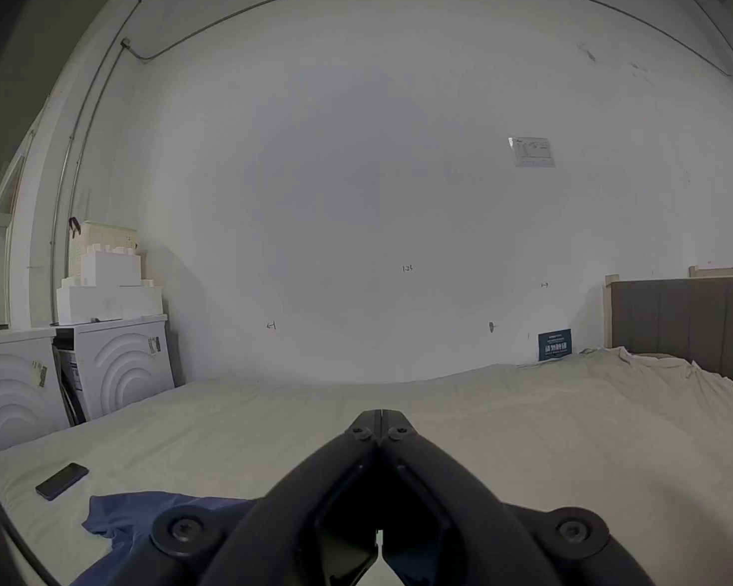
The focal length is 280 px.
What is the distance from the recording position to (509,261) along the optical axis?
43.91 inches

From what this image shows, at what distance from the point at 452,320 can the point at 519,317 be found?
0.999 feet

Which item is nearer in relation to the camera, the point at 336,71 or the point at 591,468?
the point at 591,468

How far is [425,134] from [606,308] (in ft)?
3.884

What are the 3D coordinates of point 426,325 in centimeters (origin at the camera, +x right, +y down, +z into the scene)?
(25.1, 13.7, 116.7)

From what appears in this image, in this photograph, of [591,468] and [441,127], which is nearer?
[591,468]

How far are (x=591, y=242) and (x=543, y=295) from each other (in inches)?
15.12

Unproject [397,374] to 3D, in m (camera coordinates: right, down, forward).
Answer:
(0.131, 0.351, 1.181)

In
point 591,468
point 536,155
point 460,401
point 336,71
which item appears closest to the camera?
point 591,468

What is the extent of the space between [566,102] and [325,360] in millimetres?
1837

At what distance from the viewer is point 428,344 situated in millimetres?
1165

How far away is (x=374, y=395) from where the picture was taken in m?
0.966

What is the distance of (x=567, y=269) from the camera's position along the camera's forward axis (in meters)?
1.073

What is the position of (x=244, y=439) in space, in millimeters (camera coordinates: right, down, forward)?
(-329, 390, 650)

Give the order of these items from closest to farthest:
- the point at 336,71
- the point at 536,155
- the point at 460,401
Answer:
1. the point at 460,401
2. the point at 536,155
3. the point at 336,71

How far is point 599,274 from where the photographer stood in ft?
3.426

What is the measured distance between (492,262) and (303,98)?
1.256 m

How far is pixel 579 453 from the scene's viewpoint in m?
0.397

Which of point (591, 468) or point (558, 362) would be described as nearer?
point (591, 468)

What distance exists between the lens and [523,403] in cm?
68.8

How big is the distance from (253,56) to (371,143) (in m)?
1.110

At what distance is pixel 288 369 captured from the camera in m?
1.254

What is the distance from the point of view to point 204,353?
1330 millimetres
